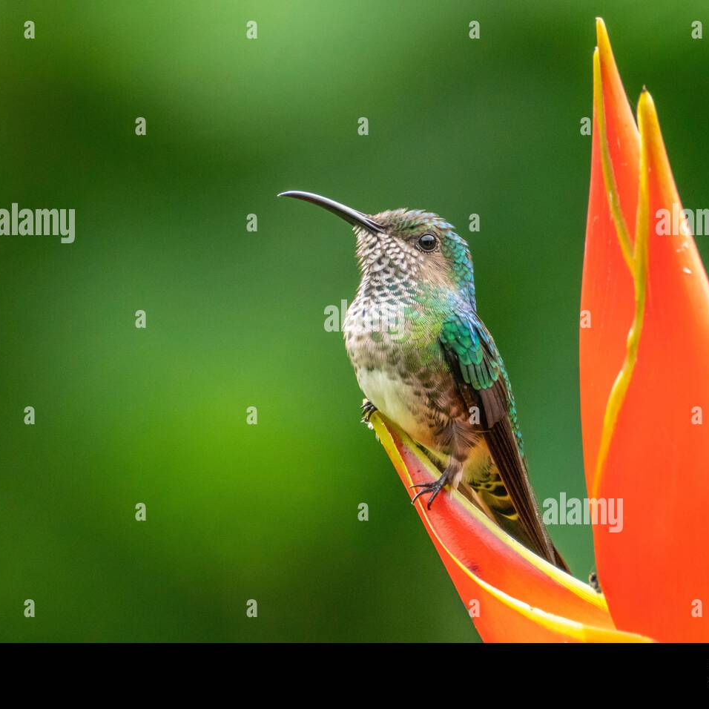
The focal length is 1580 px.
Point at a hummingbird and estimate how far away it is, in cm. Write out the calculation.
Pixel: (437, 365)
Edges: (325, 196), (562, 567)
Apparent size = √((562 − 325)² + (567 − 196)²) = 440 px
Actual size ≈ 8.9 cm
Depth = focal length × actual size / apparent size = 1580 × 8.9 / 440 = 32.0 cm
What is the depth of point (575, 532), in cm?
35.7
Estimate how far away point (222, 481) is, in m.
0.40
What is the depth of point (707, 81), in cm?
40.6
